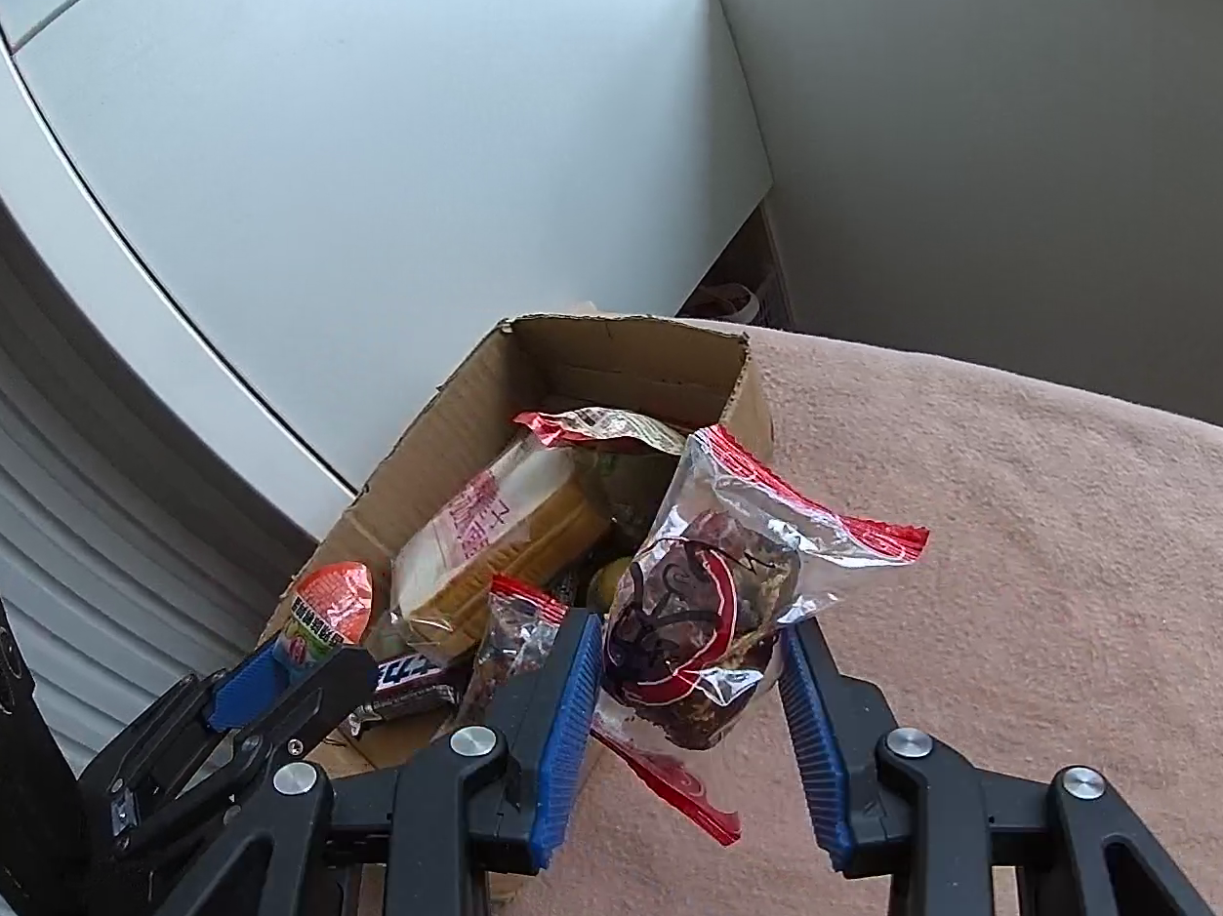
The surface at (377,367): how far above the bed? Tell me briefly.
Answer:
Measured up from the bed, the surface at (377,367) is at 0.066 m.
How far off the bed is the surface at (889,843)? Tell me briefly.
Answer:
The surface at (889,843) is 0.150 m above the bed.
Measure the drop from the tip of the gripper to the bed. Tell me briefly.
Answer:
The fingertips are 0.112 m off the bed.
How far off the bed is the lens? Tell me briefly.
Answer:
The camera is 0.232 m above the bed.
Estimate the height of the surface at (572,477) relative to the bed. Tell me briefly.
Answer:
Measured up from the bed, the surface at (572,477) is at 0.059 m.
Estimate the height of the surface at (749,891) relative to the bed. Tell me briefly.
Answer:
Relative to the bed, the height of the surface at (749,891) is 0.000 m.
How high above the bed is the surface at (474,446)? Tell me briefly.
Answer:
The surface at (474,446) is 0.021 m above the bed.
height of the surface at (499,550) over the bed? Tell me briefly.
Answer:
Measured up from the bed, the surface at (499,550) is at 0.055 m.
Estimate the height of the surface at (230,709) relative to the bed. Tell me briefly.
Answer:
The surface at (230,709) is 0.116 m above the bed.
